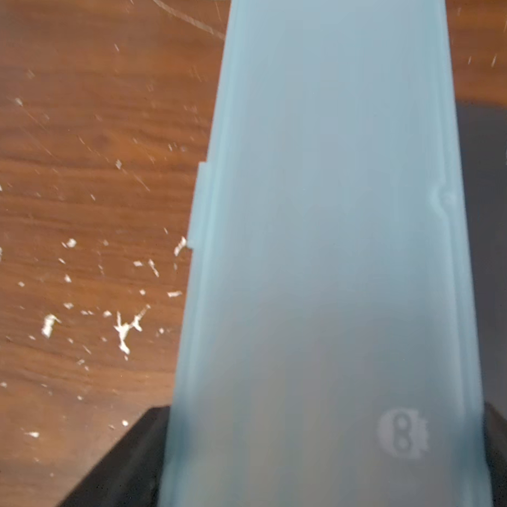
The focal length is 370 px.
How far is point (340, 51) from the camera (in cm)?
12.7
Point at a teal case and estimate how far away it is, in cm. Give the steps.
Position in the image: (309, 314)
Edge pixels: (189, 232), (466, 232)
Size in pixels = 466 - 189 = 277 px
Actual size ≈ 8.5 cm
Distance = focal length · actual size / size in pixels = 370 · 8.5 / 277 = 11.4 cm
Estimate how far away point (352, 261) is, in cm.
10.8
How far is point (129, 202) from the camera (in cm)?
28.4
